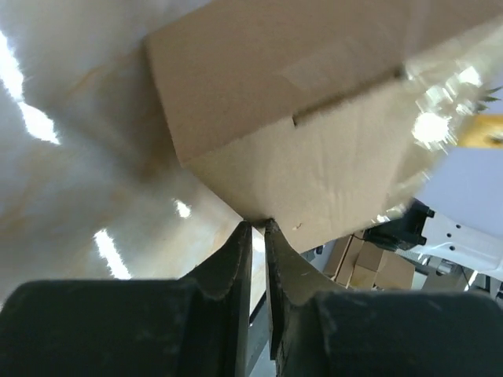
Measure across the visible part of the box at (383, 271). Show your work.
Physical span ~ 13.3 cm
Endpoints: (356, 263), (412, 281)
Apparent span = sqrt((412 - 356)**2 + (281 - 263)**2) = 59 px
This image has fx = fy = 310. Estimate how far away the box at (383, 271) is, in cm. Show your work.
Distance = focal length * physical span / apparent span = 310 * 13.3 / 59 = 69.9 cm
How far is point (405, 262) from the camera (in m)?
0.719
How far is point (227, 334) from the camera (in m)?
0.058
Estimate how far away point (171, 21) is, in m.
0.102
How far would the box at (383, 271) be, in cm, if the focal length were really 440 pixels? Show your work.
Distance = focal length * physical span / apparent span = 440 * 13.3 / 59 = 99.2 cm
